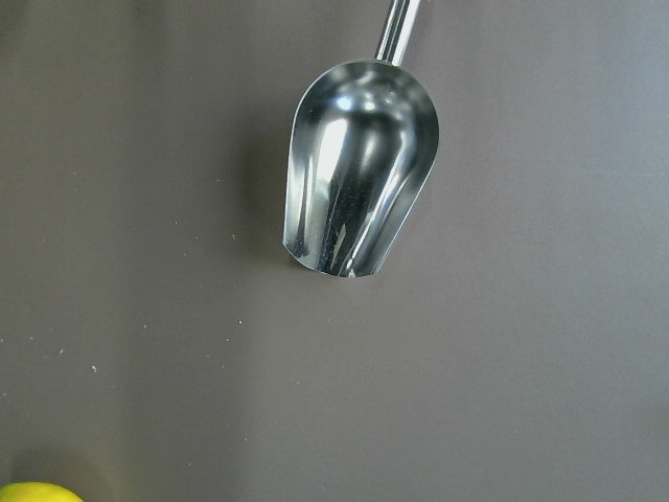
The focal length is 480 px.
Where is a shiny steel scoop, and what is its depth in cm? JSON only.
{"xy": [366, 126], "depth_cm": 32.9}
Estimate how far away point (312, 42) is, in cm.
35.2
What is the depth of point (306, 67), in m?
0.352
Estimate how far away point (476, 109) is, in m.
0.351
